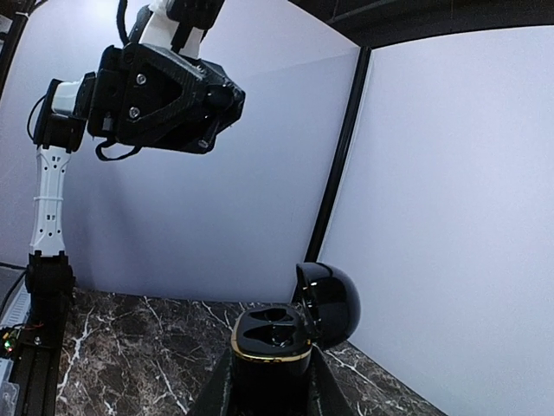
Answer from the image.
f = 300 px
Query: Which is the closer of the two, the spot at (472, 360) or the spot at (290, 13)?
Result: The spot at (472, 360).
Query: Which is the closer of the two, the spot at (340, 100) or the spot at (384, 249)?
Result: The spot at (384, 249).
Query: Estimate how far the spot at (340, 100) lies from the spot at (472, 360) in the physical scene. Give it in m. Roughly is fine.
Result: Approximately 0.86 m.
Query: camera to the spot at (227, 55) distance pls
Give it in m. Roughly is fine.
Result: Approximately 0.73 m.
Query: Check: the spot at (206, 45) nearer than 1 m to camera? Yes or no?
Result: Yes.
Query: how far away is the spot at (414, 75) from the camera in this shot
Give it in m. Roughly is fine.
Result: Approximately 0.76 m.
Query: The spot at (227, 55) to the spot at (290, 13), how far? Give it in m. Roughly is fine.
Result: Approximately 0.26 m.
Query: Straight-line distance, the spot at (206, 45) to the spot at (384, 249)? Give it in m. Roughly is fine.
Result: Approximately 0.73 m.
